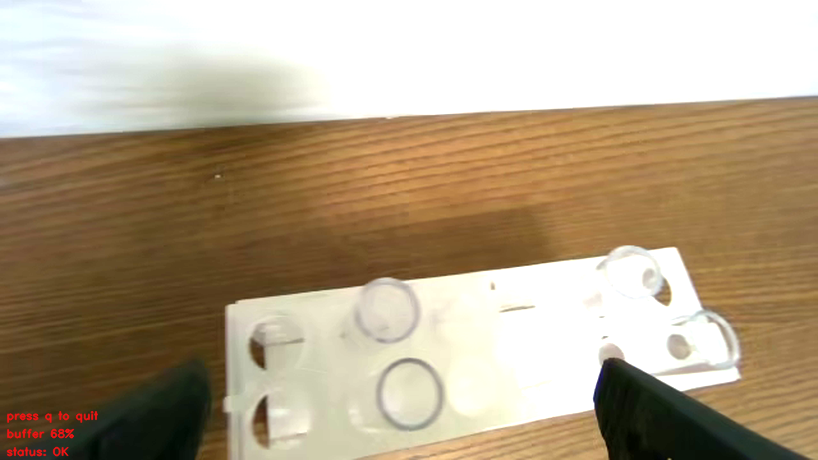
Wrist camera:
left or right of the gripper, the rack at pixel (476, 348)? Right.
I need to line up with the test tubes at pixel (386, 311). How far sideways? Left: 0.008 m.
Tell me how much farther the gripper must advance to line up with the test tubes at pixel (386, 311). 0.046 m.
